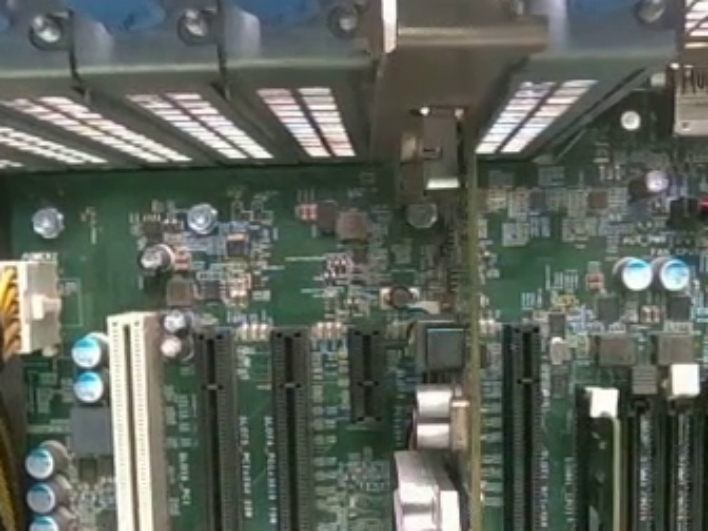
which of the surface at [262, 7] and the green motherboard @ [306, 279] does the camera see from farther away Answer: The green motherboard @ [306, 279].
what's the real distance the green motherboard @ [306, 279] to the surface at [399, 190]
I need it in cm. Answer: ~3.4 cm.
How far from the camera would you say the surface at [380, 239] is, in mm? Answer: ~224 mm.
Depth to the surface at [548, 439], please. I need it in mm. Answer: ~221 mm.
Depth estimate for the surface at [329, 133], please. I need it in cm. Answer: ~17.6 cm.
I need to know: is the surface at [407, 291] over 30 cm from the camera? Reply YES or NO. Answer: NO.
